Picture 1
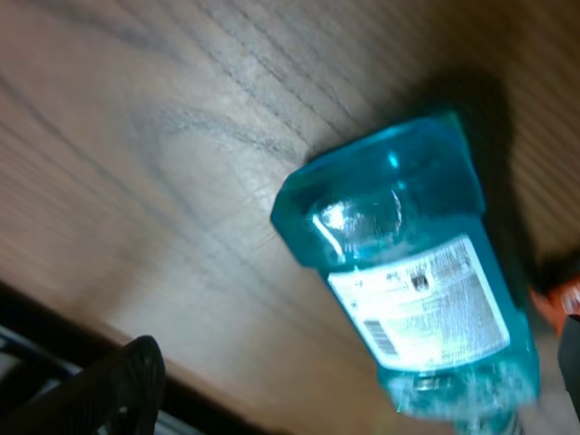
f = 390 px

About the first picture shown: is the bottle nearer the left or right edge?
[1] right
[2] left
1
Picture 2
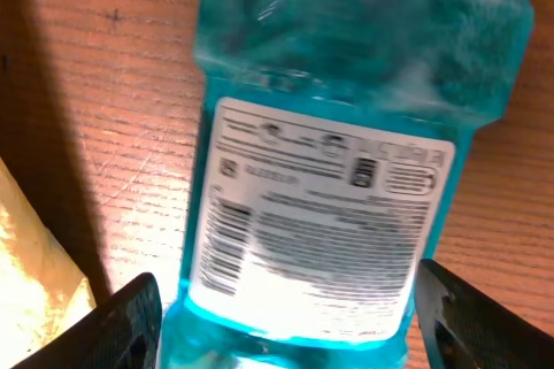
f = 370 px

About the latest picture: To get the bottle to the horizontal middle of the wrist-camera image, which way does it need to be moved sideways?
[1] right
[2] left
2
